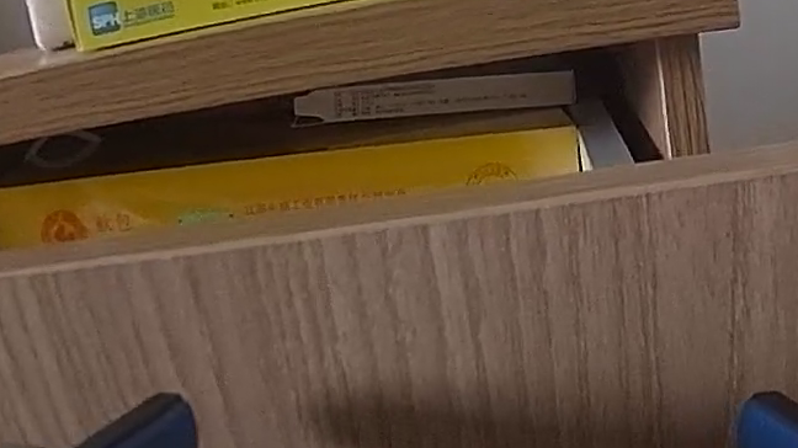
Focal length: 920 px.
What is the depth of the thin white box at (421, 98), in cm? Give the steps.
Real size ≈ 13.0 cm
Edge pixels: (293, 108), (577, 88)
Size in pixels = sqrt((577 - 293)^2 + (108 - 88)^2) = 285 px
Depth = focal length * real size / size in pixels = 920 * 13.0 / 285 = 42.0 cm
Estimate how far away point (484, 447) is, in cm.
16.1
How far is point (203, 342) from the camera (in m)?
0.158
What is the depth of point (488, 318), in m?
0.154
